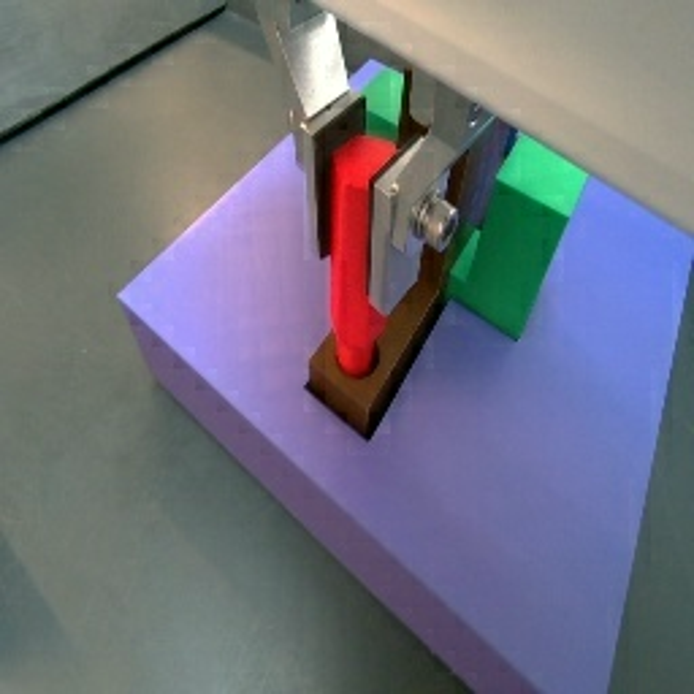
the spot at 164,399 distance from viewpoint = 9.4 inches.
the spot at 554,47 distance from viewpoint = 2.4 inches.
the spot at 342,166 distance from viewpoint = 5.2 inches.
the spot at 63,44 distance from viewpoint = 14.7 inches.
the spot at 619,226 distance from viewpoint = 9.4 inches.
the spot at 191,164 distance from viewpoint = 13.4 inches.
